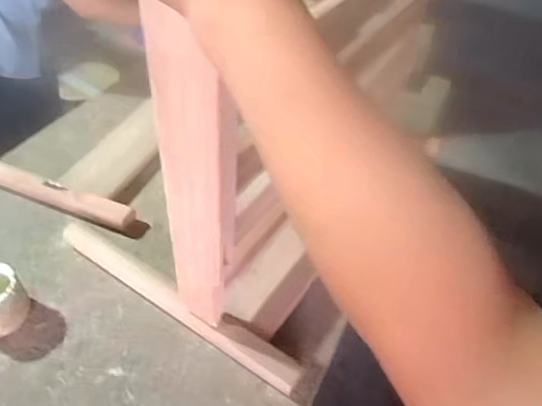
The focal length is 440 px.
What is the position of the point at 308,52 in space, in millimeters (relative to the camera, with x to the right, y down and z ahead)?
(19, -78, 229)

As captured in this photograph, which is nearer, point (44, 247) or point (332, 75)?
point (332, 75)

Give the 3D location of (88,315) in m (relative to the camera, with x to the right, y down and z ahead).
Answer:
(-0.292, 0.179, 0.685)

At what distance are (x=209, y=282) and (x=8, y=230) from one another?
1.602 ft

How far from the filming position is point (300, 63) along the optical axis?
0.23 m

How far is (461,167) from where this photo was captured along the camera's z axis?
2031mm

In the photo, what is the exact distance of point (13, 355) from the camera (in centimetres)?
63.0

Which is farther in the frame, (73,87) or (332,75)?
(73,87)

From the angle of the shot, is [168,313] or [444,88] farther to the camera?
[444,88]

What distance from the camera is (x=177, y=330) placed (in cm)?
67.9

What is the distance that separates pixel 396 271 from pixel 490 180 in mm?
1993

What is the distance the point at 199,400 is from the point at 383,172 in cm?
49.7

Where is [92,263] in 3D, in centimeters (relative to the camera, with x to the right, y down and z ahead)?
(-30.9, 10.5, 74.4)

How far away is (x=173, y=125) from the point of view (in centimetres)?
38.6

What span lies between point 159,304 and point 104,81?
1386mm

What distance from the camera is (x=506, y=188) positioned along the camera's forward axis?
1987mm

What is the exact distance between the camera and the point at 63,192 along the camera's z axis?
81.1 cm

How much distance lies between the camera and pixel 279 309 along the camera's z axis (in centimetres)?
68.2

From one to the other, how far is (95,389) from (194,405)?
0.14 metres

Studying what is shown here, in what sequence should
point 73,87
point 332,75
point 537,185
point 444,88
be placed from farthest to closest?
point 537,185, point 73,87, point 444,88, point 332,75

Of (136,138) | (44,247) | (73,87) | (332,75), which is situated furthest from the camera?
(73,87)

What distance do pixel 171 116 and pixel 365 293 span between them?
0.24 m

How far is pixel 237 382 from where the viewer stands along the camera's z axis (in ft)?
2.06
